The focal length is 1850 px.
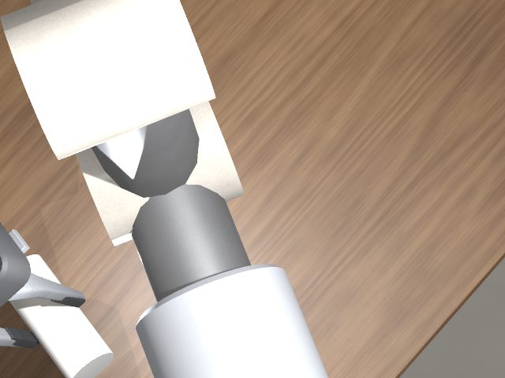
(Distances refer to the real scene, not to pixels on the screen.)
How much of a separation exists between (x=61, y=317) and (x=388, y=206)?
0.813 feet

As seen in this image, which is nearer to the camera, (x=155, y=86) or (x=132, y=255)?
(x=155, y=86)

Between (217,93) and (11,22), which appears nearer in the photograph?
(11,22)

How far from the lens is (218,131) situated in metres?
0.849

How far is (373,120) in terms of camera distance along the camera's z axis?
121.1cm

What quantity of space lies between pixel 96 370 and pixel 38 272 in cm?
6.7

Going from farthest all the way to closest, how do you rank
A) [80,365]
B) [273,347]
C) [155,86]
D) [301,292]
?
[301,292]
[80,365]
[273,347]
[155,86]

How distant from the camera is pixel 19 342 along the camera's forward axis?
41.97 inches

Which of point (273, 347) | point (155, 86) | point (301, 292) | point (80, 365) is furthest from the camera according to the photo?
point (301, 292)

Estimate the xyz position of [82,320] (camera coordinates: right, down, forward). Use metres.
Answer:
(-0.099, 0.077, 1.076)

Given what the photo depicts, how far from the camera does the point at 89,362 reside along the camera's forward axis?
3.485ft

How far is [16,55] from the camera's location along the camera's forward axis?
0.695 meters

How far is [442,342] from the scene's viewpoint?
2034 millimetres

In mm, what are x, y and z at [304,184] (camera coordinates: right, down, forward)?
(34, -3, 1207)

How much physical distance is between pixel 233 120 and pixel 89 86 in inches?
20.40

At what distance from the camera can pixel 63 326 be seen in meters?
1.070

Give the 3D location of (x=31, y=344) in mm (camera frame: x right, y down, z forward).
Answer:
(-129, 91, 1082)

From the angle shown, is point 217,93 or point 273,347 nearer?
point 273,347

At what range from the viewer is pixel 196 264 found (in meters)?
0.841

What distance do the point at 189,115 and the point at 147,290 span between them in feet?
1.340

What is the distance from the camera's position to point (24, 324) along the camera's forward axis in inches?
47.19

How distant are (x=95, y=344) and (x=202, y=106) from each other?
259mm

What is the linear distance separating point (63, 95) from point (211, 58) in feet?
1.722
